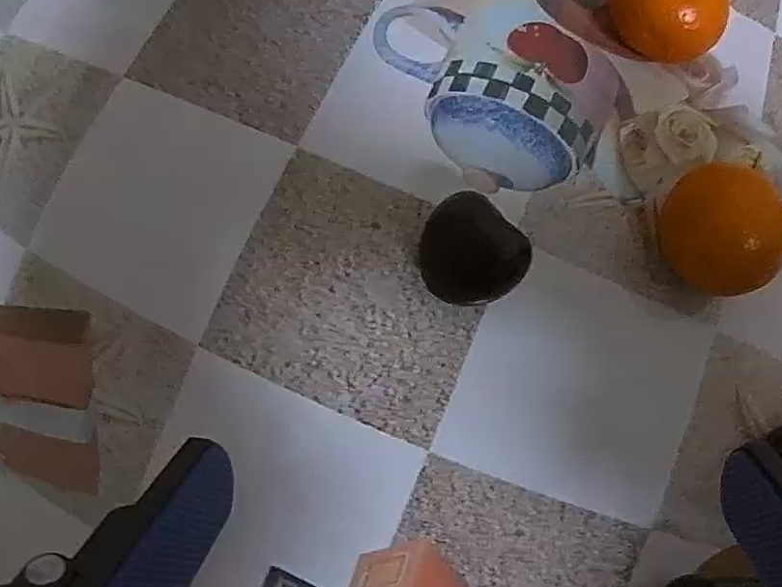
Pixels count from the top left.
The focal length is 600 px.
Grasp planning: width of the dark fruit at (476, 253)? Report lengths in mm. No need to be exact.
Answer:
26
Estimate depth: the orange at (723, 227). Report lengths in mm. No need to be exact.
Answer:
142
